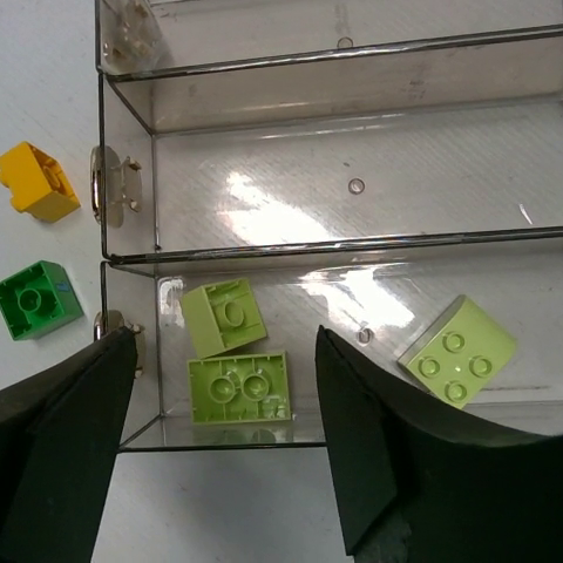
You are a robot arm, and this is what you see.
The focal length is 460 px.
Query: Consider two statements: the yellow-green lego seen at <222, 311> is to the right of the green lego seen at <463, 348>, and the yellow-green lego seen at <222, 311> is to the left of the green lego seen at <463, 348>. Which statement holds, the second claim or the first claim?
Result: The second claim
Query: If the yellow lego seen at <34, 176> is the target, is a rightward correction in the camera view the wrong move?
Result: Yes
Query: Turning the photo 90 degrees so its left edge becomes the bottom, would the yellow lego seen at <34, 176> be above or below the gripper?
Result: Below
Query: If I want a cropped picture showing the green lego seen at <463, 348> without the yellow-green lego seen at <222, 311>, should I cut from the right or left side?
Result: Left
